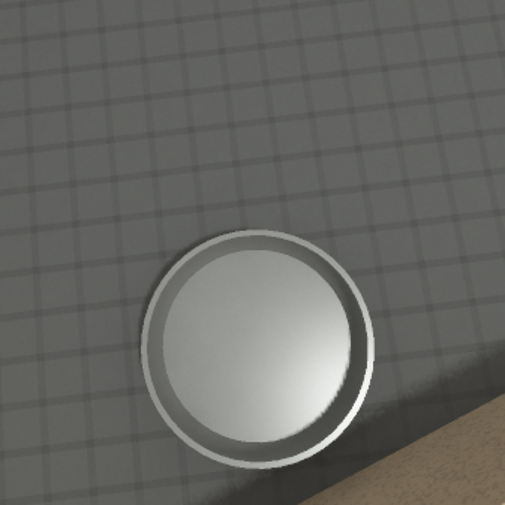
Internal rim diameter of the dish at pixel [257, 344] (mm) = 108
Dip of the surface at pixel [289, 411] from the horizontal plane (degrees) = 0
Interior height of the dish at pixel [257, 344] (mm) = 22
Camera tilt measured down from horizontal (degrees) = 82
